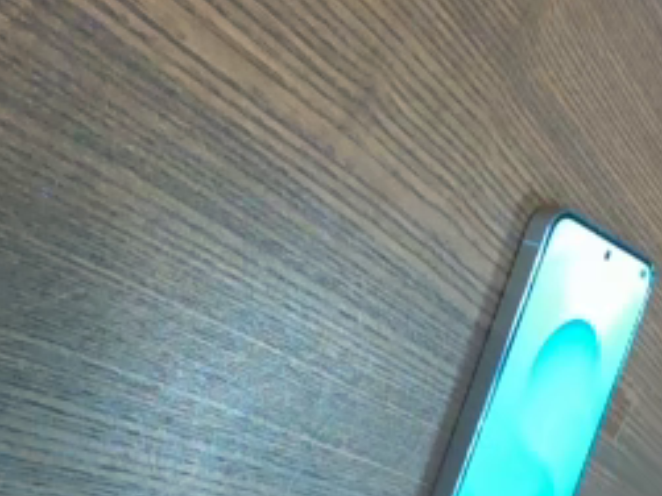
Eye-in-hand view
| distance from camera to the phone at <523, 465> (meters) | 0.250 |
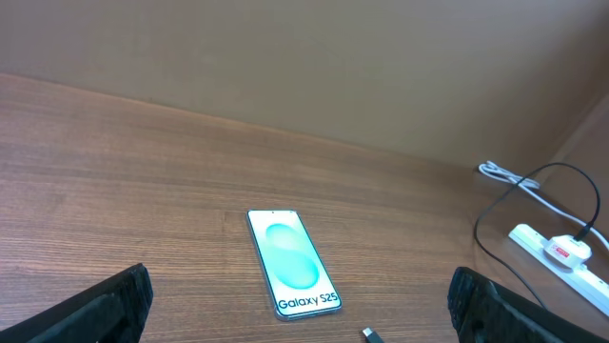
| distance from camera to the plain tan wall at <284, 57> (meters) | 0.571 |
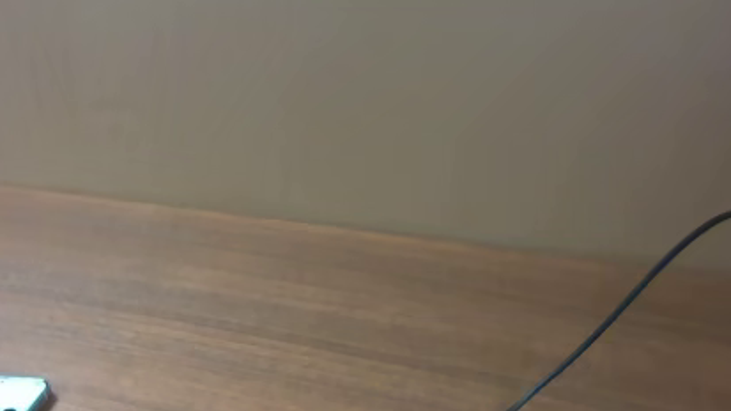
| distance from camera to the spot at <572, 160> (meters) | 0.586 |
